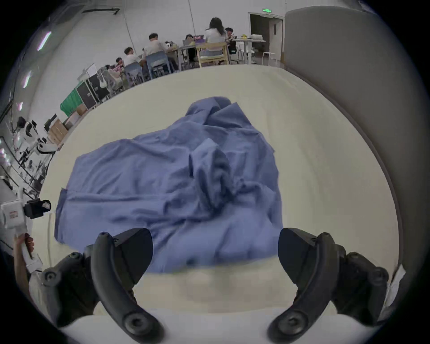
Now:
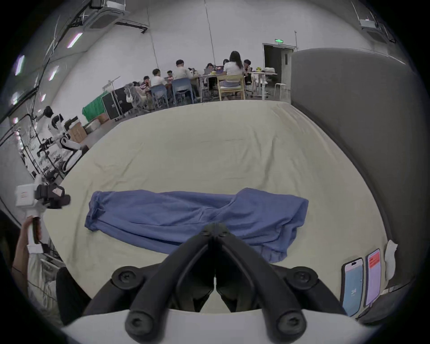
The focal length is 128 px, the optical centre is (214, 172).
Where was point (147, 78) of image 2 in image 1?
[120, 59]
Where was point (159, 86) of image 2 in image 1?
[133, 64]
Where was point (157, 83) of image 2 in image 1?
[130, 62]
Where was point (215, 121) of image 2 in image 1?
[186, 91]
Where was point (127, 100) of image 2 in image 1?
[101, 85]
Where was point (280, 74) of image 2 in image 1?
[268, 44]
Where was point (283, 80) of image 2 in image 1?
[272, 49]
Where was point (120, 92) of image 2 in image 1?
[94, 79]
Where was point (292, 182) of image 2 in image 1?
[306, 189]
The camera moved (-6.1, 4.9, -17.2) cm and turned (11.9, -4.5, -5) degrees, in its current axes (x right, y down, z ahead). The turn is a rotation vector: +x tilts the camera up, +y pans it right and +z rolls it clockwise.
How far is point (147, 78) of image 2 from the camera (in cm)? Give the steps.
Same point in image 1: (120, 59)
Lens distortion: too large to triangulate
Estimated depth ≈ 344.6 cm
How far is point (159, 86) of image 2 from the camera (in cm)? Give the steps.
Same point in image 1: (133, 64)
Lens distortion: too large to triangulate
Estimated depth ≈ 257.2 cm
